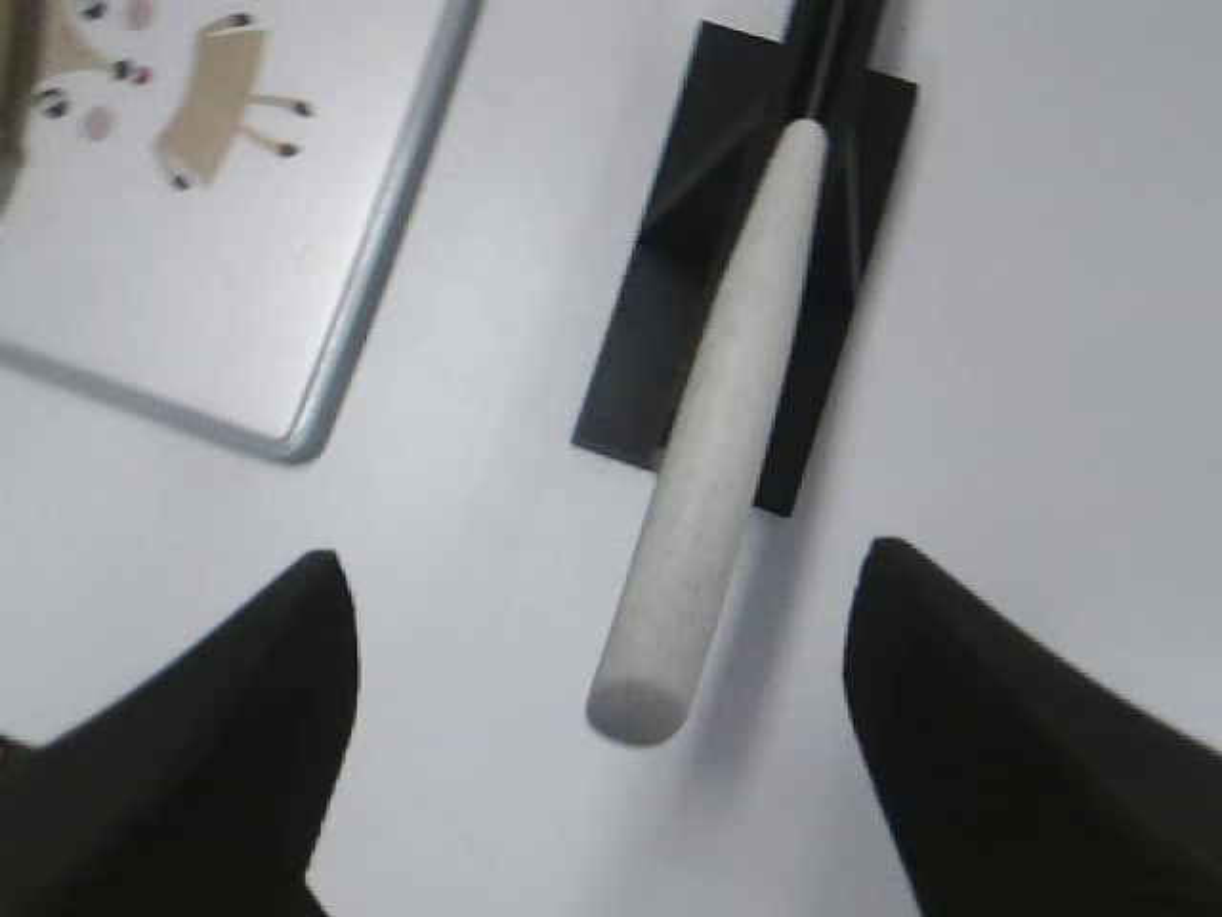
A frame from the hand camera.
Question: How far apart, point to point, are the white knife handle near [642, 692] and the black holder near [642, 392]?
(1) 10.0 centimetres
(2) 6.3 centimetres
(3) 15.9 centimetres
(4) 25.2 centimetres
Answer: 3

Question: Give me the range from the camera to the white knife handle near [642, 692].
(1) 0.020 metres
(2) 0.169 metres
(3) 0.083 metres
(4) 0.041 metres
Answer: 2

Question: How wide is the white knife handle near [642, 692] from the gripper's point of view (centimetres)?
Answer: 1.8 centimetres

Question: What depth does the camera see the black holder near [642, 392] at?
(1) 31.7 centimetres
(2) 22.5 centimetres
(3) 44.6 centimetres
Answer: 1

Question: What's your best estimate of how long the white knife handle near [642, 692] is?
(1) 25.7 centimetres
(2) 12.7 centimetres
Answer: 2

